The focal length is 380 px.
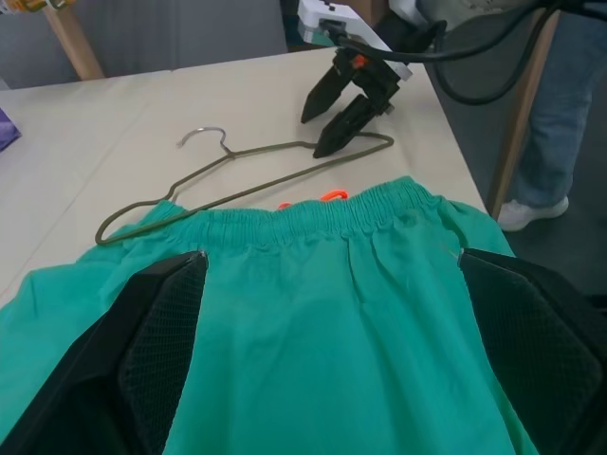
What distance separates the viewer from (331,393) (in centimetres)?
17.5

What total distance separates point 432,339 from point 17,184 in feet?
1.541

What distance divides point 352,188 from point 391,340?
0.499ft

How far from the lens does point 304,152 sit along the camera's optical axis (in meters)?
0.369

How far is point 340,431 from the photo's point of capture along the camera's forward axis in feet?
0.534

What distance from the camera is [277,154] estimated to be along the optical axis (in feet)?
1.229

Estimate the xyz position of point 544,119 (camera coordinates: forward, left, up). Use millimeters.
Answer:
(936, -611, 270)

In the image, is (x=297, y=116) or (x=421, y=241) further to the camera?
(x=297, y=116)

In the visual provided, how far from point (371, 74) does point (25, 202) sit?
0.376 metres

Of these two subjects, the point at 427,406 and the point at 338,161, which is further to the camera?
the point at 338,161

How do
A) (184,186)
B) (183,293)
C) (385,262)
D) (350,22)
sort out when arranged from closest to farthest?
(183,293) → (385,262) → (350,22) → (184,186)

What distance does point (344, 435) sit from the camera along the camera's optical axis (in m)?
0.162

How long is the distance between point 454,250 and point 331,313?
0.086m

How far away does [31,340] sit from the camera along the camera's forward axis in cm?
22.8

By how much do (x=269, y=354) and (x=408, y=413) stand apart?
7.2 centimetres

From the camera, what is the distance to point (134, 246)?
0.275 metres

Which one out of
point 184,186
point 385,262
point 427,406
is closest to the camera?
point 427,406

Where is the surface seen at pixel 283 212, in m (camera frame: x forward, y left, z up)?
(0.273, 0.015, 0.010)

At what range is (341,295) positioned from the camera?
8.46 inches

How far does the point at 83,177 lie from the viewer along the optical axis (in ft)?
1.336

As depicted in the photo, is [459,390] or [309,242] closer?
[459,390]

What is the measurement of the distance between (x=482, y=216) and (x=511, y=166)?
0.611 m

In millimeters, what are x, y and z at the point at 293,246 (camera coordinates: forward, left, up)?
(250, 7, -14)
